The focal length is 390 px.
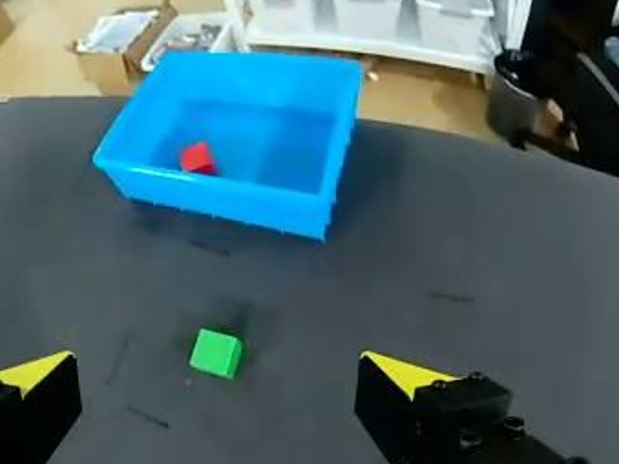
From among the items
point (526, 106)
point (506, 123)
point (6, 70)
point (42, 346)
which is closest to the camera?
point (42, 346)

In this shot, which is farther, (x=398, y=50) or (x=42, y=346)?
(x=398, y=50)

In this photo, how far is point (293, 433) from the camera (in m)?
0.264

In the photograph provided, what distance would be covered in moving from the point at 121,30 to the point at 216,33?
0.433m

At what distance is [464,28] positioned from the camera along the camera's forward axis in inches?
47.10

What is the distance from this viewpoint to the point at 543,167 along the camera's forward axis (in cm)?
36.3

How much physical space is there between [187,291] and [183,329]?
3.5 cm

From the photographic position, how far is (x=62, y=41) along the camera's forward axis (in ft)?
6.128

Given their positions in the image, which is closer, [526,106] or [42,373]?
[42,373]

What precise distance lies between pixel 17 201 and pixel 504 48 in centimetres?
149.4

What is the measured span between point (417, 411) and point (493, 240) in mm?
288

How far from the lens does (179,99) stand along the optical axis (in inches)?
16.76

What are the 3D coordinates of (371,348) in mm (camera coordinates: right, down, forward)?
(51, 90, 293)

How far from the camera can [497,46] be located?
49.41 inches

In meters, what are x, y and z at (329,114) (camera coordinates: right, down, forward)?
(0.025, -0.127, 0.408)

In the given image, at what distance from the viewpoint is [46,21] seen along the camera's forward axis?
2105 millimetres

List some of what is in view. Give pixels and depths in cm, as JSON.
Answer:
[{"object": "red cube", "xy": [199, 159], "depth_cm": 35.4}]

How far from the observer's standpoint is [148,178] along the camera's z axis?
0.314m
